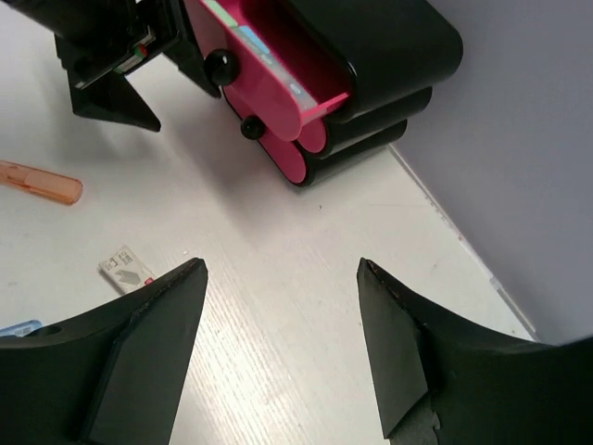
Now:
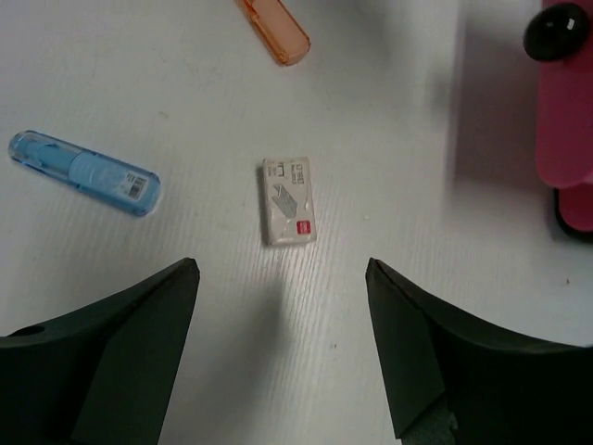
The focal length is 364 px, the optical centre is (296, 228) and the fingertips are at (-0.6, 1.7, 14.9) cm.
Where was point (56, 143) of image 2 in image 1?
out of view
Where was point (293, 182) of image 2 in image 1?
[125, 263]
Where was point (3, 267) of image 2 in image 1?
out of view
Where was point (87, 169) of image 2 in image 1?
out of view
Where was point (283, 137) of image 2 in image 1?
[103, 243]
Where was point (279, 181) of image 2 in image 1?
[117, 269]
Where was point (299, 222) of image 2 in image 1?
[145, 282]
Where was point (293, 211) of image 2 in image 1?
[137, 279]
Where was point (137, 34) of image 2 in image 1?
out of view
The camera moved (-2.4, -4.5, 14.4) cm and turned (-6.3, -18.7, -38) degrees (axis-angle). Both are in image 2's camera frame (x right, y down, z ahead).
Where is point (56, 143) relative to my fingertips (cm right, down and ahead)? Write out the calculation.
In image 1: out of view, so can't triangulate
Depth ≈ 21.1 cm
Right of the camera ≈ -14.1 cm
Down from the camera ≈ -5.0 cm
From the fingertips = (right, down, depth) − fingertips = (-14.1, -5.0, 21.1) − (-0.6, 1.7, 14.9) = (-13.5, -6.7, 6.2) cm
If I closed now, would that point be between the fingertips? no
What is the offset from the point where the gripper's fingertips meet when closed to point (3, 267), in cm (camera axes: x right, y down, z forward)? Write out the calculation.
In image 1: out of view, so can't triangulate
Depth ≈ 20.1 cm
Right of the camera ≈ -16.5 cm
Down from the camera ≈ 2.2 cm
From the fingertips = (right, down, depth) − fingertips = (-16.5, 2.2, 20.1) − (-0.6, 1.7, 14.9) = (-15.9, 0.5, 5.2) cm
If I closed now, would that point be between the fingertips? no
